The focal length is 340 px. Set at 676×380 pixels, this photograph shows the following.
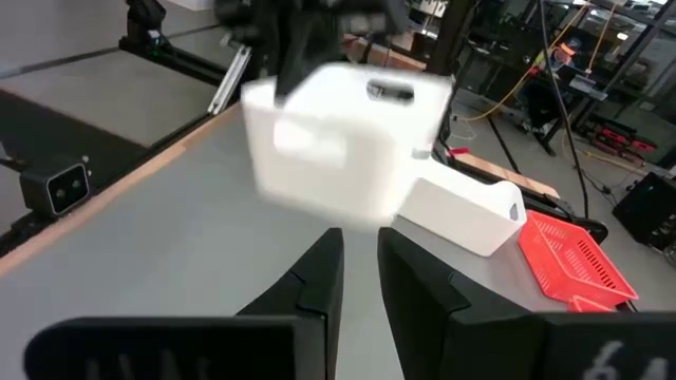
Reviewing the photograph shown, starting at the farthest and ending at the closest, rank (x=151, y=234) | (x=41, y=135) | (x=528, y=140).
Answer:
(x=528, y=140), (x=41, y=135), (x=151, y=234)

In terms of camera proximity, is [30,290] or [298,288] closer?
[298,288]

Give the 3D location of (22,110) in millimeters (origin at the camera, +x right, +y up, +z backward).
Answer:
(-1583, 393, -1726)

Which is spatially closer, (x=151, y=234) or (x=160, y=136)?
(x=151, y=234)

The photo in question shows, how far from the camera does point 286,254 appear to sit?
1.329 ft

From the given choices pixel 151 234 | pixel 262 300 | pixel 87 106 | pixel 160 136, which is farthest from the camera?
pixel 87 106

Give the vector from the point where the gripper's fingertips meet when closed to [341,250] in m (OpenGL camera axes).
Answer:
(-0.009, 0.002, 0.019)

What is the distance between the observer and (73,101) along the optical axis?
1911 mm

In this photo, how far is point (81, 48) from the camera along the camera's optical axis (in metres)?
2.439

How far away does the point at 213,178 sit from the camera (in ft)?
1.547

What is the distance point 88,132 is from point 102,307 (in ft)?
6.016

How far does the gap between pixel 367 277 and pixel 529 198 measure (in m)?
0.496

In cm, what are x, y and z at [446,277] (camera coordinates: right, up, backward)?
(2.4, -1.9, -7.3)

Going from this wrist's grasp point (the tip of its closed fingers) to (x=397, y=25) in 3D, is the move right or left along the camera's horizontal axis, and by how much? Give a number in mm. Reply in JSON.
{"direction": "right", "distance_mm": 43}

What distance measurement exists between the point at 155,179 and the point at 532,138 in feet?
14.629

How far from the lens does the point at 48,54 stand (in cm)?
222.6

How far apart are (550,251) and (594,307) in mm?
110

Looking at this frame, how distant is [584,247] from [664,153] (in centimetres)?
520.6

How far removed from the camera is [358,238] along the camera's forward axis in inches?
18.55

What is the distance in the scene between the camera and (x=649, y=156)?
4.301m

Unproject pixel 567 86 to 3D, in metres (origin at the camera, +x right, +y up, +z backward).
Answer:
(2.435, 1.069, -3.572)

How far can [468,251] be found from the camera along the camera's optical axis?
52.6 cm

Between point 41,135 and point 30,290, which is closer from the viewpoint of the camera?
point 30,290

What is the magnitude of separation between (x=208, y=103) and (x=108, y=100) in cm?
180.8

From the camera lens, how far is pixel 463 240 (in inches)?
20.58

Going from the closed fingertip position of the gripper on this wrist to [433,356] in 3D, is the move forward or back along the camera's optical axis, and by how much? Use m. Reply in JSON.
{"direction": "back", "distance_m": 0.042}

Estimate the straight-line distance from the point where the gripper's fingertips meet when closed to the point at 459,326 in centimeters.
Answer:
5.3
